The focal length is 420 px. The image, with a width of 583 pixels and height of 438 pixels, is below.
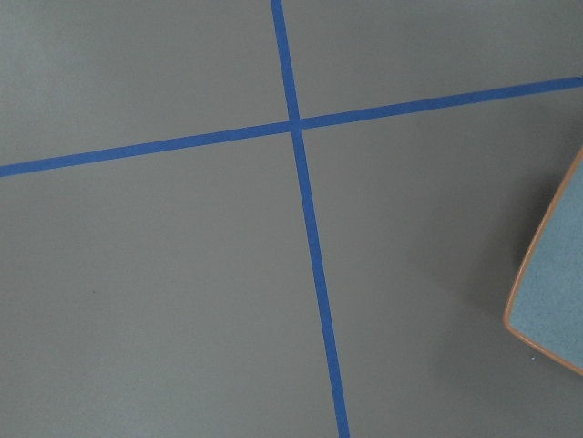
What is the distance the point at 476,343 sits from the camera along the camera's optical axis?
38.7 cm

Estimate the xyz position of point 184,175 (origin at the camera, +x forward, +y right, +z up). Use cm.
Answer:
(38.6, -9.8, 4.1)

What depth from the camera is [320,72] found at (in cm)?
38.7

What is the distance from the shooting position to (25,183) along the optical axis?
38.6 centimetres

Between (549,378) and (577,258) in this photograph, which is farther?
(549,378)

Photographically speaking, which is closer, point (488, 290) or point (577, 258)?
point (577, 258)

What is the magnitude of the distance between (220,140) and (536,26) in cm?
30.9

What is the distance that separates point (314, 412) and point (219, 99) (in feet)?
0.98

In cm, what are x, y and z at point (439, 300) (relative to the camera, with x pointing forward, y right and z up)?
(38.7, 13.5, -7.3)

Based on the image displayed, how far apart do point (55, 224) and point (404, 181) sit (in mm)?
321

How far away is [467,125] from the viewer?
387 millimetres

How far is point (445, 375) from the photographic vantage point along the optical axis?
387mm

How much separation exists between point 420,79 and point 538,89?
110 millimetres

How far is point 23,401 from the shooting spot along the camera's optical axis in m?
0.39

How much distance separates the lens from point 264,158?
1.268ft

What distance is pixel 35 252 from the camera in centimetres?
38.6

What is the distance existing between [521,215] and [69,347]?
0.43 meters

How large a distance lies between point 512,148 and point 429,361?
210 millimetres

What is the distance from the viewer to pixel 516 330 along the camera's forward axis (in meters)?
0.33

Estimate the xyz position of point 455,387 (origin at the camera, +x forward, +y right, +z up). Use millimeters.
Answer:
(387, 150, -152)
